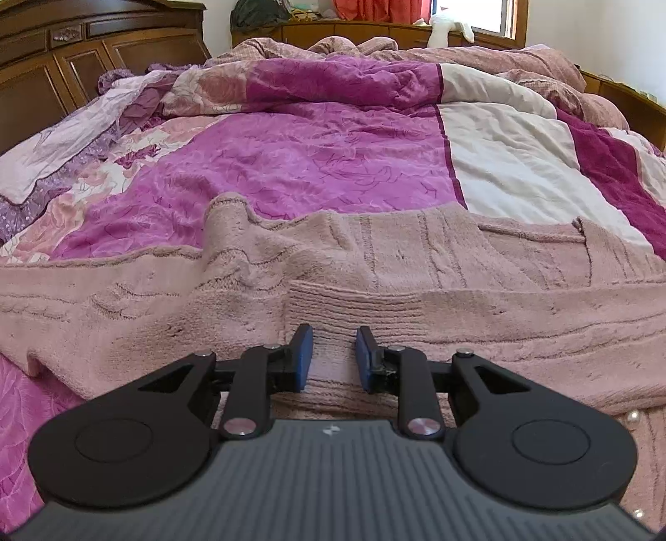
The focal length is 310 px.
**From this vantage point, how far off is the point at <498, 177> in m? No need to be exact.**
I'd estimate 0.34 m.

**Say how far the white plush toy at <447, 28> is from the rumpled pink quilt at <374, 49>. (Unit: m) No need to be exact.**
About 1.26 m, straight-line.

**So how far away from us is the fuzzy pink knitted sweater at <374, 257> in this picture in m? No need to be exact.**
0.22 m.

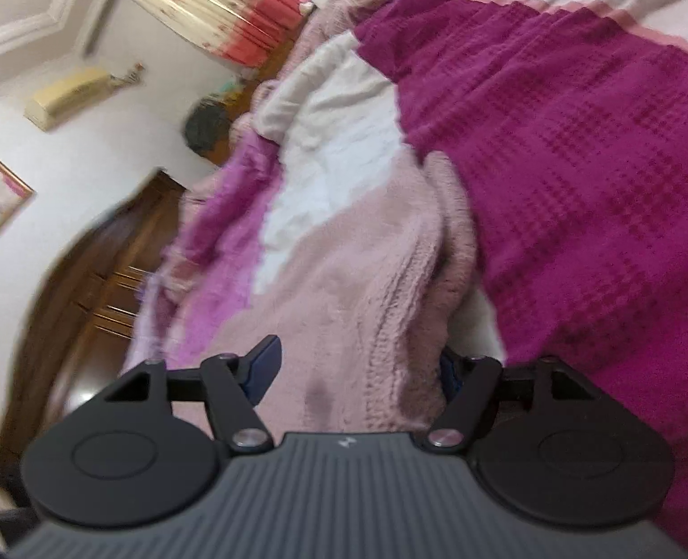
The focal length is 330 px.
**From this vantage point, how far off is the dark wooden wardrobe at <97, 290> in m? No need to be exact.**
I'd estimate 1.31 m.

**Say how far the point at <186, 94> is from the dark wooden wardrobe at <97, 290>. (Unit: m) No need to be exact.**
About 1.95 m, straight-line.

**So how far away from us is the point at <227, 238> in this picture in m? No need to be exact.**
0.72 m.

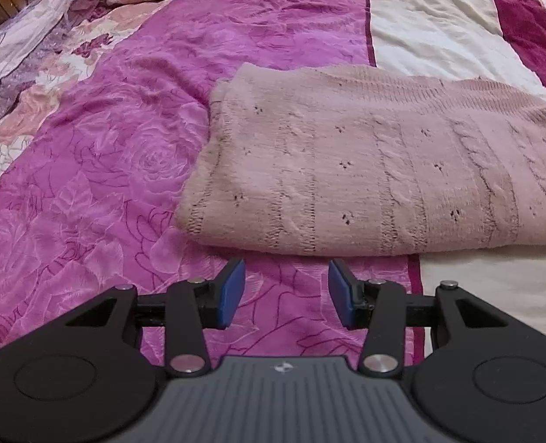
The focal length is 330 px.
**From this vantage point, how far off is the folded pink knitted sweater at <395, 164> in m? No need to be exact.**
I'd estimate 0.24 m.

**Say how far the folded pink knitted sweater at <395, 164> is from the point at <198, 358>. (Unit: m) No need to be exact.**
About 0.22 m, straight-line.

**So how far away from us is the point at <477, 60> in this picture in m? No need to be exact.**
0.36 m.

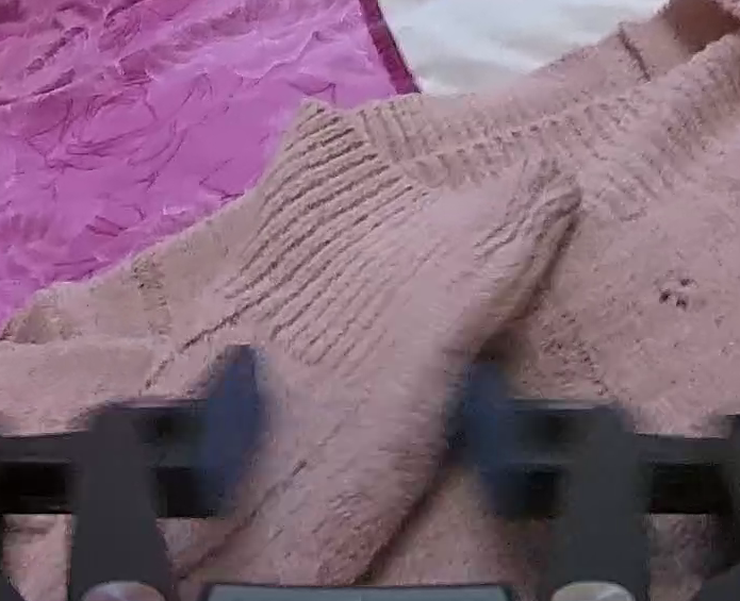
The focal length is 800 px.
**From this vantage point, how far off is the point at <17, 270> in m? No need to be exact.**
I'd estimate 0.27 m.

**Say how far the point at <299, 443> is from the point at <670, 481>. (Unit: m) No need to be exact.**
About 0.08 m, straight-line.

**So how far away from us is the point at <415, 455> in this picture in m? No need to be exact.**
0.14 m.

